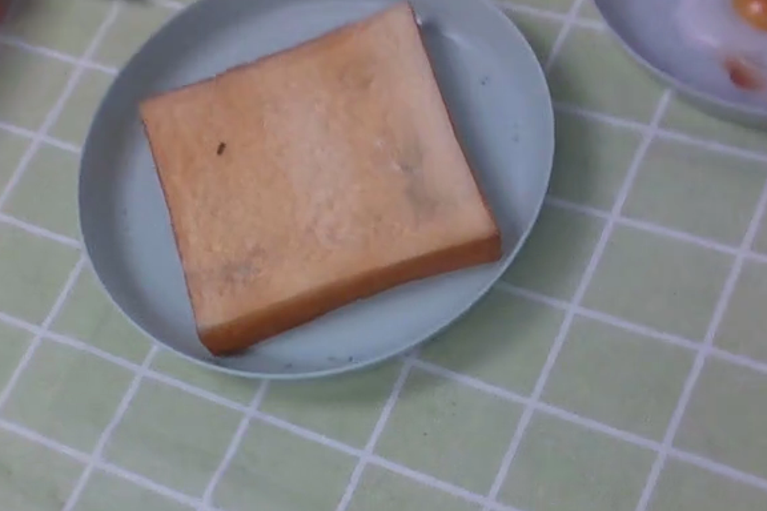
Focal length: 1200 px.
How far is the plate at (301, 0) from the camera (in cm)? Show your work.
Real size ≈ 18.5 cm
Edge pixels: (80, 168), (550, 168)
Apparent size = 550 - 80 = 470 px
Distance from the camera = focal length · real size / apparent size = 1200 · 18.5 / 470 = 47.2 cm
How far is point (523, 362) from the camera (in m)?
0.434
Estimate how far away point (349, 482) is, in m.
0.430
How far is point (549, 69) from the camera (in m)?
0.477
